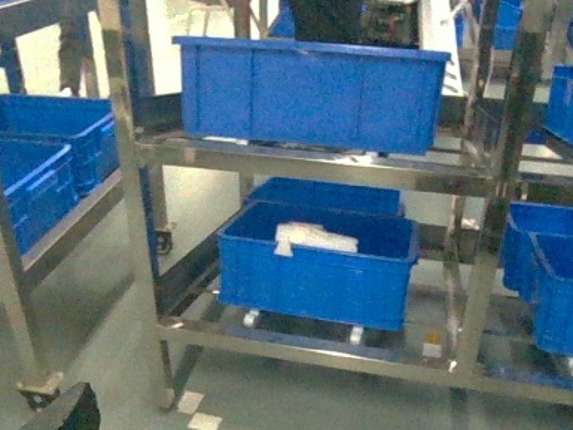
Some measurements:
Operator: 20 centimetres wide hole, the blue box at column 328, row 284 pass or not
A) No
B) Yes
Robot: A) No
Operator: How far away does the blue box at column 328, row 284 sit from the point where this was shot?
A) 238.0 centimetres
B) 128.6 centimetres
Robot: B) 128.6 centimetres
